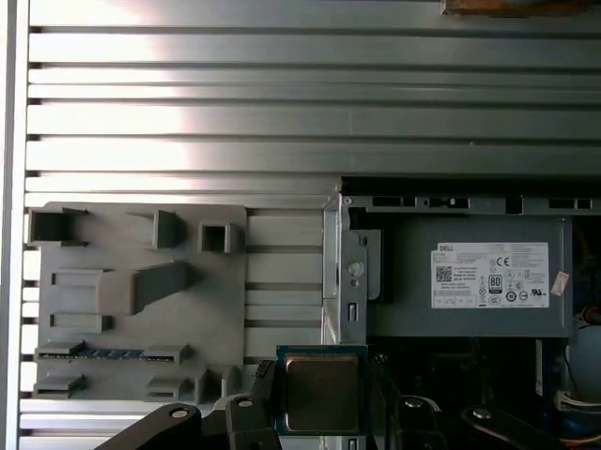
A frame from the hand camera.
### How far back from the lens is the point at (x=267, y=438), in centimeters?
9.0 centimeters

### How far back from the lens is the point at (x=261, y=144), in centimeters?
40.3 centimeters

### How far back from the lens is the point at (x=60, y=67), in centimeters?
40.6 centimeters

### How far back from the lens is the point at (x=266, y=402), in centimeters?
11.3 centimeters

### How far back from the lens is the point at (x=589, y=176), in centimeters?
39.9 centimeters

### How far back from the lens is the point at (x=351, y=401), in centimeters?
14.8 centimeters

